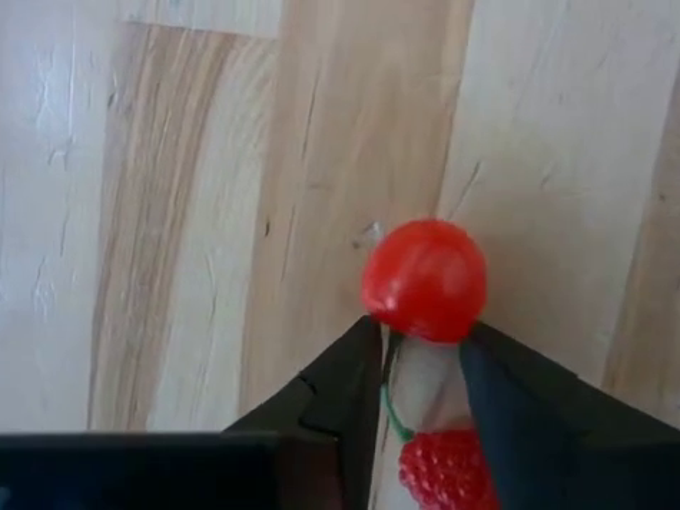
(1) To center the gripper's aim on the small round red fruit at (424, 280), which vertical direction in the camera picture?
Solution: up
